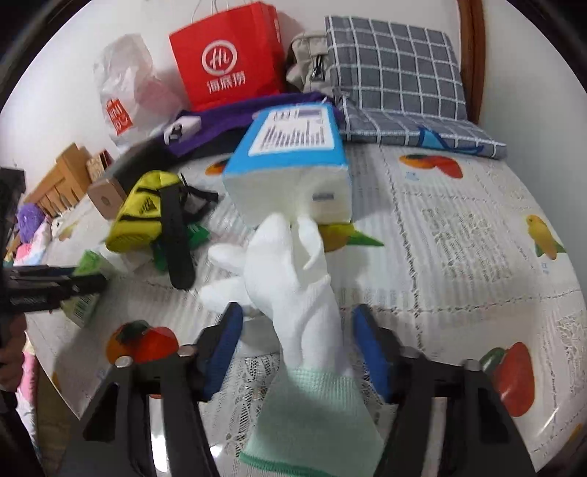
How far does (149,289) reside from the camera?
0.16 m

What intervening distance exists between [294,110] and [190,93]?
0.39m

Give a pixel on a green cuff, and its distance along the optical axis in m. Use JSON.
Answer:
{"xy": [315, 416], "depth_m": 0.077}

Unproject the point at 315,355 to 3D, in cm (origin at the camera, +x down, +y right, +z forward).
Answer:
(4.4, 0.7, 8.6)

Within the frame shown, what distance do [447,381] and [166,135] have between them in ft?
1.67

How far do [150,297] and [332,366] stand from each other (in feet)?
0.50

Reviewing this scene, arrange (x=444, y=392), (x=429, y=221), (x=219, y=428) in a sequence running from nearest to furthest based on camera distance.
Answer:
1. (x=444, y=392)
2. (x=219, y=428)
3. (x=429, y=221)

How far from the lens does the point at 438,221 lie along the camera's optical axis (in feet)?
0.55

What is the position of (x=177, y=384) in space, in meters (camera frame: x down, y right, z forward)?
(0.043, -0.038, 0.054)

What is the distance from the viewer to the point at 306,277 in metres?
0.10

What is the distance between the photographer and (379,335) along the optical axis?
8.3cm

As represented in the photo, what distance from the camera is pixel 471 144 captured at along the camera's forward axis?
0.23 m

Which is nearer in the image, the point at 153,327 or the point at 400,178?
the point at 153,327

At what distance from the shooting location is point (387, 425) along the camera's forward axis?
0.271ft

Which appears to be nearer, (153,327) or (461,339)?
(461,339)

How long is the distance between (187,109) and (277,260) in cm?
57.6

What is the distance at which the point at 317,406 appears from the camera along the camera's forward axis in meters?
0.08

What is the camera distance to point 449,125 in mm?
259

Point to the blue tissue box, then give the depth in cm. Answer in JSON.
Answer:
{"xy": [294, 161], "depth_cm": 14.2}
